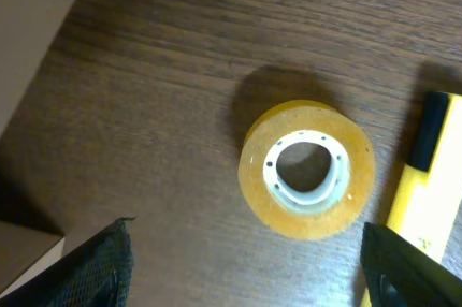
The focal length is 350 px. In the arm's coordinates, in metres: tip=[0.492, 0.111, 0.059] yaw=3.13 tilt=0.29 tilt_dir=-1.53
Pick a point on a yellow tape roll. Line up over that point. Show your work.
Yellow tape roll: at (311, 215)
Spot straight below the gripper: (251, 181)
Error right in the image ≈ 0.025 m
Error up in the image ≈ -0.015 m
Image right, in the arm's axes = (cos(yaw), sin(yaw)) = (cos(3.13), sin(3.13)) = (-1.000, 0.012)
Image up, in the arm's axes = (-sin(yaw), cos(yaw)) = (-0.012, -1.000)
Move = error right · image right + error up · image up = 0.025 · (-1.000, 0.012) + (-0.015) · (-0.012, -1.000) = (-0.025, 0.015) m
Target = tip + move = (0.492, 0.111) + (-0.025, 0.015) = (0.467, 0.126) m
Distance to move = √((-0.025)² + 0.015²) = 0.029 m
Already lined up (within 0.02 m)? 0.029 ≥ 0.02, so no
